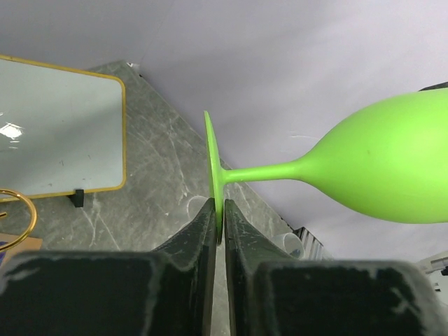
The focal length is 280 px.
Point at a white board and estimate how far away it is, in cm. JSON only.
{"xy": [63, 133], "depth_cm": 45.1}
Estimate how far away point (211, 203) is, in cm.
13.4
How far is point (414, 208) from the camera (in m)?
0.142
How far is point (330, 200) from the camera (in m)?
0.786
